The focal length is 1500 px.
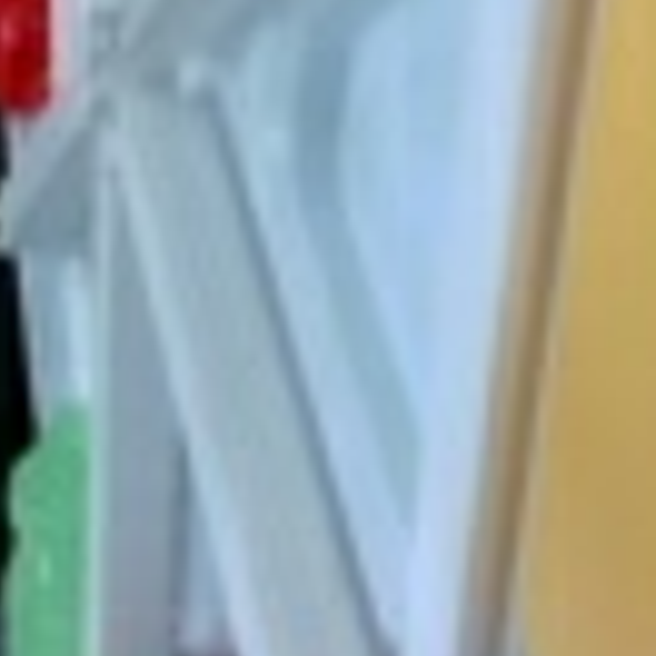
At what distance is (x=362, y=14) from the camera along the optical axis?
0.15m

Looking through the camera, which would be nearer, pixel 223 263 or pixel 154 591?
pixel 223 263

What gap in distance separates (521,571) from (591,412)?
2.0cm

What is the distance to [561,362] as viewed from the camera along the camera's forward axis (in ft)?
0.35

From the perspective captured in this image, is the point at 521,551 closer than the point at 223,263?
Yes

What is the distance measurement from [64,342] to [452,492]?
0.18 m

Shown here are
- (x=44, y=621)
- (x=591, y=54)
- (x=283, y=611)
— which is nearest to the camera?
(x=591, y=54)

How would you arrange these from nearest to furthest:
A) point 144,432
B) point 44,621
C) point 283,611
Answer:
point 283,611, point 144,432, point 44,621

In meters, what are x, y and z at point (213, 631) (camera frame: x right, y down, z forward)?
(-0.015, 0.041, 0.201)

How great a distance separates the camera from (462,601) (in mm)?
116

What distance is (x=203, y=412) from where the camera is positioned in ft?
0.47

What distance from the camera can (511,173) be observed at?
10.4 centimetres

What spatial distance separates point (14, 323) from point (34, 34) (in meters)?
0.45

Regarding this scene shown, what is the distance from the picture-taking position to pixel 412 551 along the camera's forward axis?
0.12m

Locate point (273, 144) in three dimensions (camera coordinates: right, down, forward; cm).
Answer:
(-0.6, -1.9, 16.2)

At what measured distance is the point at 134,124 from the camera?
0.568ft

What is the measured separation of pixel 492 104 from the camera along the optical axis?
4.17 inches

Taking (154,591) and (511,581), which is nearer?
(511,581)

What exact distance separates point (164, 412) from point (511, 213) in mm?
95

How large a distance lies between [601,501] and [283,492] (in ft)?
0.16

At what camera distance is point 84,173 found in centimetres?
21.4

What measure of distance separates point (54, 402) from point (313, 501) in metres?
0.16

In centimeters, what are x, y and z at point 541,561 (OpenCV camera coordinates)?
(1.6, 1.7, 10.9)
